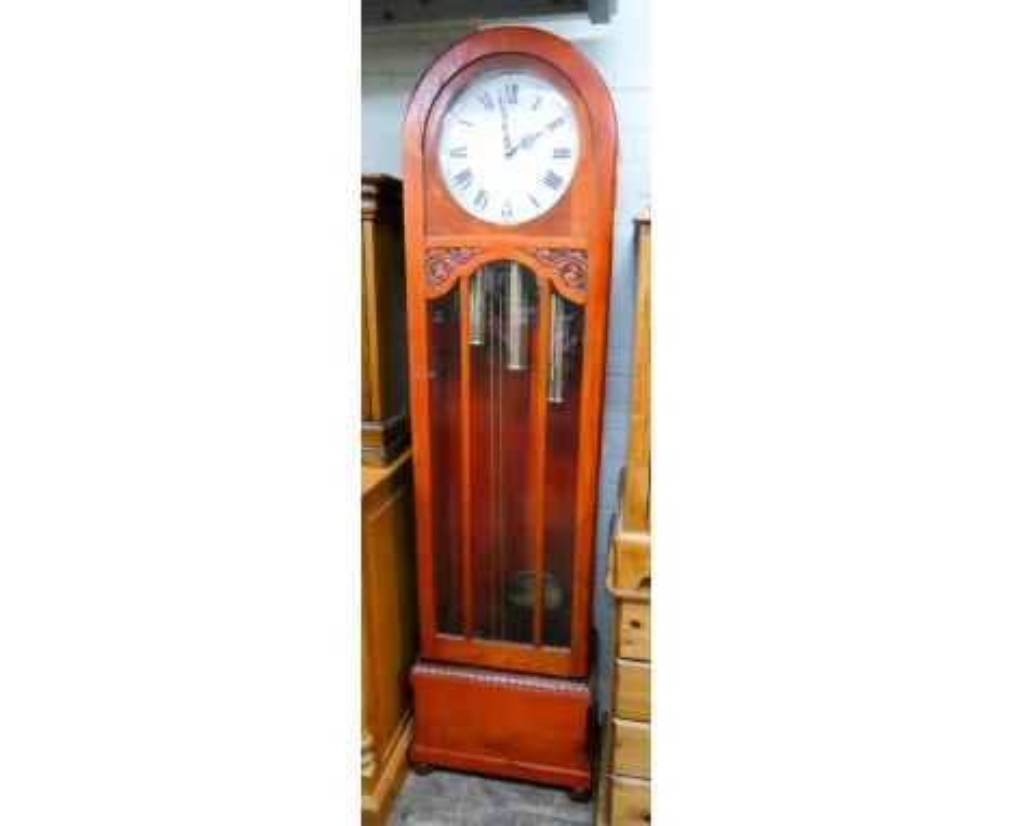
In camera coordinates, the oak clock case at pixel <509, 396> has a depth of 244.1 cm.
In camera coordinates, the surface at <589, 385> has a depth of 234.7 cm.
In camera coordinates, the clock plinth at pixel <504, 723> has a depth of 255.9 cm.
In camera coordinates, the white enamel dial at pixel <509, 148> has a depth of 228.0 cm.
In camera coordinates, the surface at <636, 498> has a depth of 222.5 cm.
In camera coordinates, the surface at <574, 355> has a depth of 235.3 cm.
